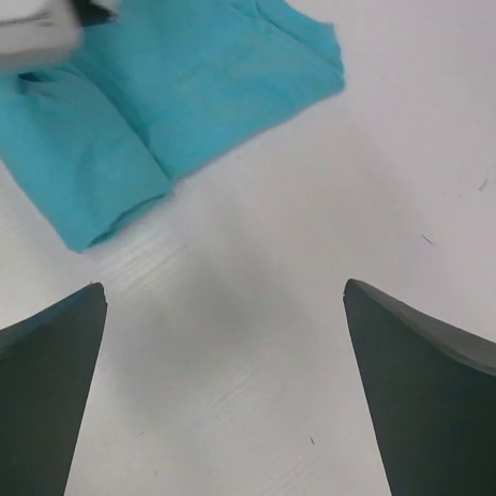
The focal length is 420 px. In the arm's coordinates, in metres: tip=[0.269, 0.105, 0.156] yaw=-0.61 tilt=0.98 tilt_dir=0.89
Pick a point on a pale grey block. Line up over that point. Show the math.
Pale grey block: at (2, 25)
Where the gripper would land: (202, 284)
Error right in the image ~ -0.077 m
Error up in the image ~ 0.090 m
Image right, in the arm's axes = (cos(yaw), sin(yaw)) = (cos(-0.61), sin(-0.61)) = (0.820, -0.573)
Image up, in the arm's axes = (-sin(yaw), cos(yaw)) = (0.573, 0.820)
Move = error right * image right + error up * image up = -0.077 * (0.820, -0.573) + 0.090 * (0.573, 0.820) = (-0.012, 0.118) m
Target = tip + move = (0.269, 0.105) + (-0.012, 0.118) = (0.257, 0.223) m
Distance to move = sqrt((-0.012)**2 + 0.118**2) = 0.119 m
Already lined up (within 0.02 m)? 0.119 >= 0.02, so no
